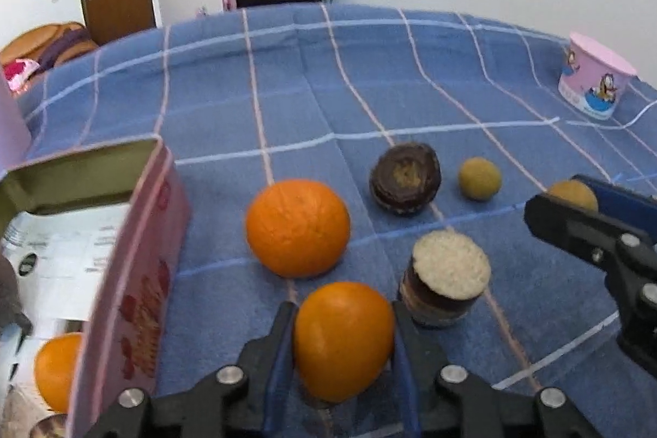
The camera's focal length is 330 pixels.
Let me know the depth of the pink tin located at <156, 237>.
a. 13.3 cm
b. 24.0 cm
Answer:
a.
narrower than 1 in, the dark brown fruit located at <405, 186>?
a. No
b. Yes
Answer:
a.
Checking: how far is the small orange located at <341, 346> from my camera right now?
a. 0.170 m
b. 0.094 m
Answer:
b.
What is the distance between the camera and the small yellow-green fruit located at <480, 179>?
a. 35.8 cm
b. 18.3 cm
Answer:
b.
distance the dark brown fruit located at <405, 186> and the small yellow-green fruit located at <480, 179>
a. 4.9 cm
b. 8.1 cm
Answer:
a.
